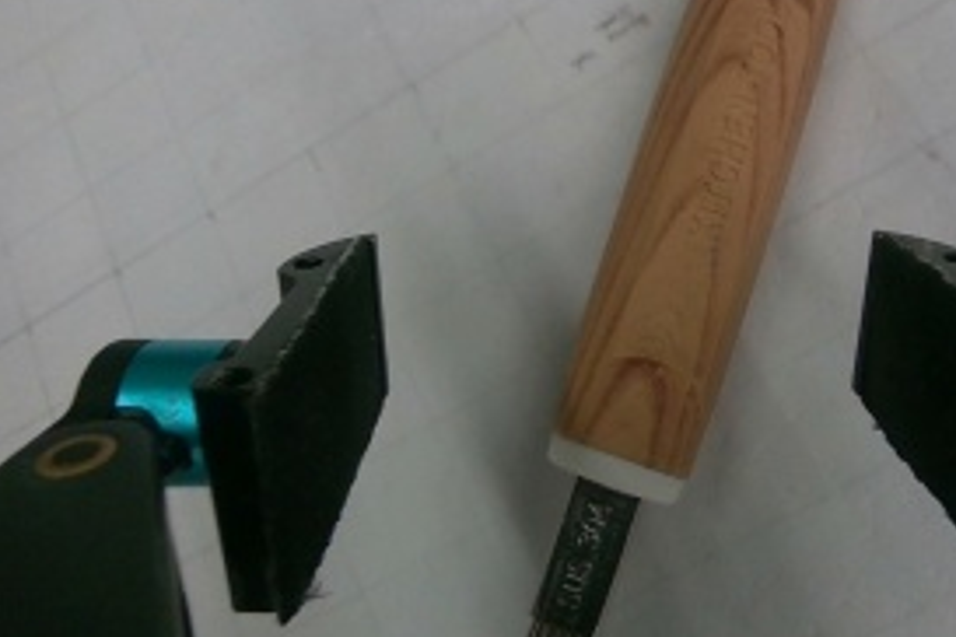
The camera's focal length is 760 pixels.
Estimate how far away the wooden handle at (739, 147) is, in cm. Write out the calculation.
Real size ≈ 2.1 cm
Opposite edges: (652, 119), (788, 163)
Size in pixels = sqrt((788 - 652)^2 + (163 - 119)^2) = 143 px
Distance = focal length * real size / size in pixels = 760 * 2.1 / 143 = 11.2 cm
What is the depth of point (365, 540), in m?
0.128
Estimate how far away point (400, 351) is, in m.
0.133
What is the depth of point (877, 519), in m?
0.109
